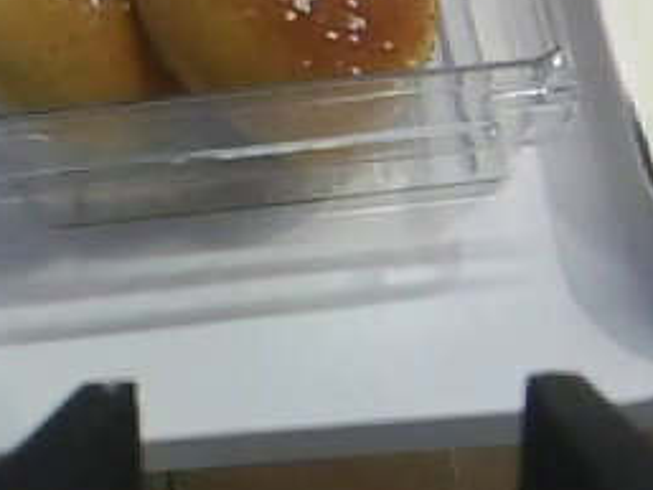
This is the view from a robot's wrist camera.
Compute the depth of the spot at (x=354, y=196) in camera coordinates. Report lengths in cm. Say it as you would aloud.
Answer: Thirty-one centimetres.
Find the distance between the spot at (x=417, y=252) and the camera. Report lengths in cm. Say it as you would aloud.
Answer: Thirty-one centimetres.
What's the camera's distance to the spot at (x=595, y=217), in cm? Say it as you would aloud.
Answer: Thirty-one centimetres.
If I drew a straight line from the spot at (x=595, y=217) to the spot at (x=354, y=196), how long would it be, in cm? Say it as you would aloud.
Answer: Six centimetres.
